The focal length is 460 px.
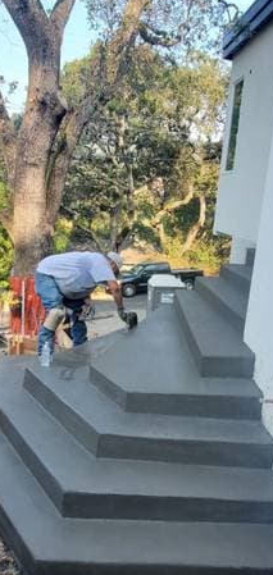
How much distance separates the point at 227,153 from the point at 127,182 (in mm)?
11785

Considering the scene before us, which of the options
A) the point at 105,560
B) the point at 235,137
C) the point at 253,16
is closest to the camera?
the point at 105,560

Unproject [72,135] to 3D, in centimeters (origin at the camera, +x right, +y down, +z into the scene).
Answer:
(-139, -321, 1029)

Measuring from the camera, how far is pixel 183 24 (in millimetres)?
10877

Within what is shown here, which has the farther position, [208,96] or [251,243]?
[208,96]

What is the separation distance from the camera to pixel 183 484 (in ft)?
9.13

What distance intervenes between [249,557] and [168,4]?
36.4 ft

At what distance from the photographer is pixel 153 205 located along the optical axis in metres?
22.5

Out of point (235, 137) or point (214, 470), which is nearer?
point (214, 470)

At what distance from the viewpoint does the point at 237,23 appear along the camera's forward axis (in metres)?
7.26

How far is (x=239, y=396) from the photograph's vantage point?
322 cm

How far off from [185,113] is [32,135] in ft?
40.1

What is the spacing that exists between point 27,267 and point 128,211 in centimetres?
1132

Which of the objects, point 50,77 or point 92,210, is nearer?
point 50,77

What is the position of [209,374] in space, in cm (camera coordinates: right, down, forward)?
(56, 68, 351)

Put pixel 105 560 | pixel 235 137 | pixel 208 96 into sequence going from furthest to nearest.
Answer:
pixel 208 96
pixel 235 137
pixel 105 560

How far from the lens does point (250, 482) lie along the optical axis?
287cm

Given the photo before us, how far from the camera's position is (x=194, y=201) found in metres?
24.3

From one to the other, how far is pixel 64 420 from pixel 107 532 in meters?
1.02

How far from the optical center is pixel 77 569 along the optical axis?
2.45 meters

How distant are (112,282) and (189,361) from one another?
4.48 ft

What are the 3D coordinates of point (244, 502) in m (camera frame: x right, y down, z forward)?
(0.65, 1.31, 2.70)

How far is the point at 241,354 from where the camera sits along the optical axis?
352 cm
